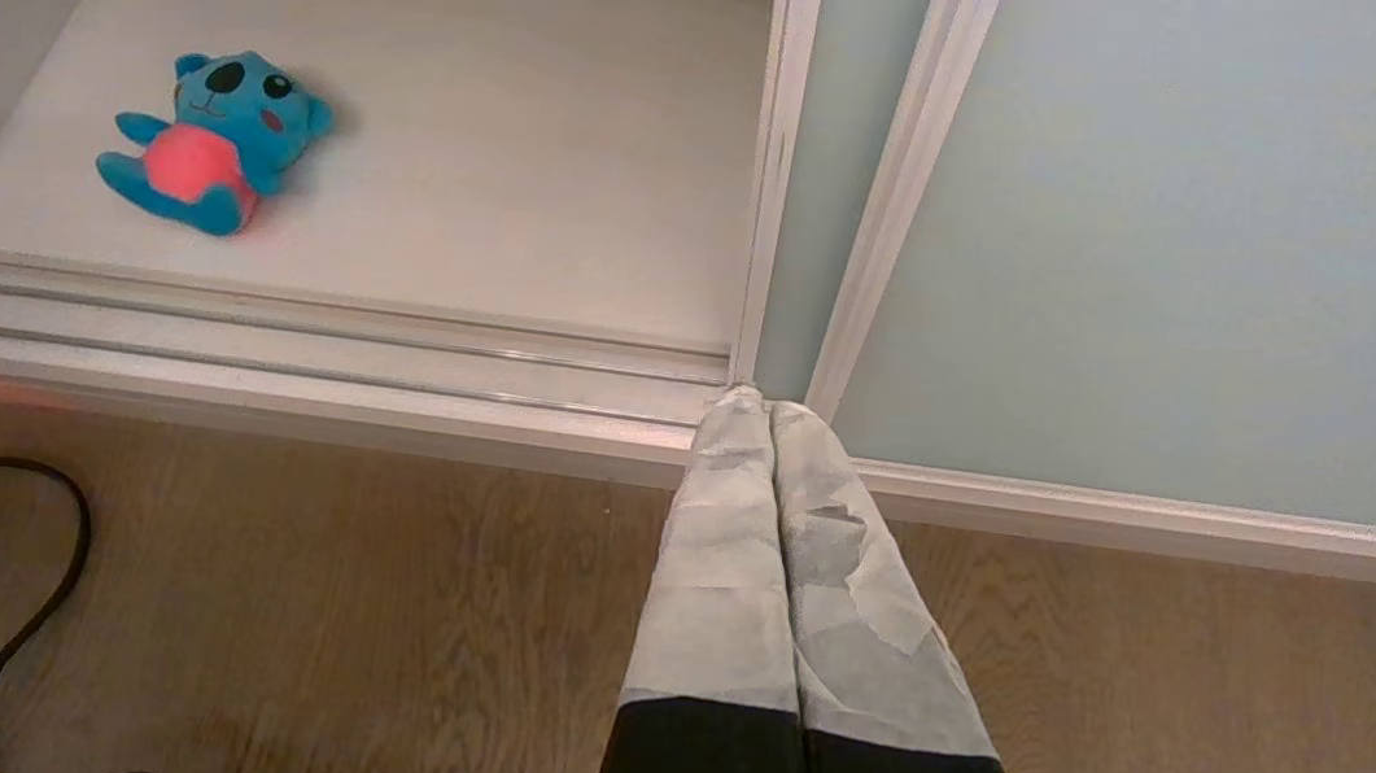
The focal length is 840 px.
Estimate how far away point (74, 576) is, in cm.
71.0
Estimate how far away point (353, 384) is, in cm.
71.3
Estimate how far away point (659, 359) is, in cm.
72.9
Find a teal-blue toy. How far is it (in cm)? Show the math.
Position in the image: (218, 157)
Edge pixels: (150, 212), (271, 64)
Size in the image = sqrt((271 - 150)^2 + (212 - 64)^2) = 191 px
Real size: about 16.7 cm
Depth = focal length * real size / size in the image = 840 * 16.7 / 191 = 73.4 cm
